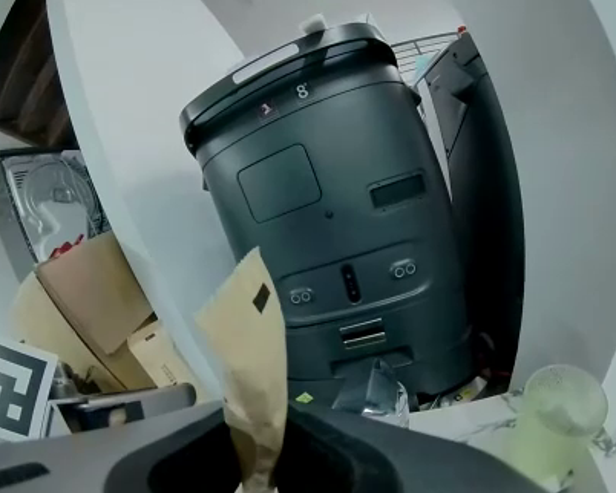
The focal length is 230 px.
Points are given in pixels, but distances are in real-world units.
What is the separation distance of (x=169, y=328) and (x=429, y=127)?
1.10m

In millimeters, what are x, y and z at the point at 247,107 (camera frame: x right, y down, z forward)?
(-115, -294, 446)

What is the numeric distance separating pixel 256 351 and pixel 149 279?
56.4cm

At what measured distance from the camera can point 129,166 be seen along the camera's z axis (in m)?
0.48

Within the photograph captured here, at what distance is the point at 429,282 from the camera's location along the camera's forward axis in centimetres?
49.7

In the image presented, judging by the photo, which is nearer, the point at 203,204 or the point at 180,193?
the point at 180,193

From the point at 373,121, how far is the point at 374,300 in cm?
36.9

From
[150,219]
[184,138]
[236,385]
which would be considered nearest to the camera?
[236,385]

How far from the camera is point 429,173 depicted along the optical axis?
0.47 m

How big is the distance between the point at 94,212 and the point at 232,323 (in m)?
1.59

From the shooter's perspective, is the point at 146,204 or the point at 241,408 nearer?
the point at 241,408

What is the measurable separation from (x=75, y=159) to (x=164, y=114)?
99.2 cm

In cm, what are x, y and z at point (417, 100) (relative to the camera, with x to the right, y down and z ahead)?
(27.2, -35.3, 51.8)

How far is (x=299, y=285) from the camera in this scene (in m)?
0.52

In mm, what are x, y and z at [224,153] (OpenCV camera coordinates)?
(-176, -209, 478)

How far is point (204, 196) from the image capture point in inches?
29.91

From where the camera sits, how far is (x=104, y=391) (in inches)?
15.04

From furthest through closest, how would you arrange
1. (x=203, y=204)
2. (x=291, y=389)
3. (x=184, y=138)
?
(x=203, y=204)
(x=291, y=389)
(x=184, y=138)

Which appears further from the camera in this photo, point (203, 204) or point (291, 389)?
point (203, 204)

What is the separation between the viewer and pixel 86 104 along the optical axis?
15.18 inches

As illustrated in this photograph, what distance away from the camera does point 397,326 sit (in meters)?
0.52

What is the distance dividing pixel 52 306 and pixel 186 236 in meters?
0.40

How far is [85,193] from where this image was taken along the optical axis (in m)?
1.00
